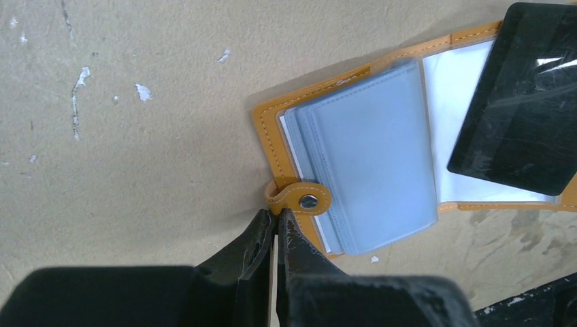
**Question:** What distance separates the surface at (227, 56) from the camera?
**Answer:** Maybe 0.123 meters.

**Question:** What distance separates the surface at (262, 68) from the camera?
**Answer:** Maybe 0.128 meters.

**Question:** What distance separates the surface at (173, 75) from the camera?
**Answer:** Maybe 0.121 meters.

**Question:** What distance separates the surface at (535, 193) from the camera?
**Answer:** Maybe 0.149 meters.

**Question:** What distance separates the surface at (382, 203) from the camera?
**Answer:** Maybe 0.152 meters.

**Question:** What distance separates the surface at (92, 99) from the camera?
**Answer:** Maybe 0.117 meters.

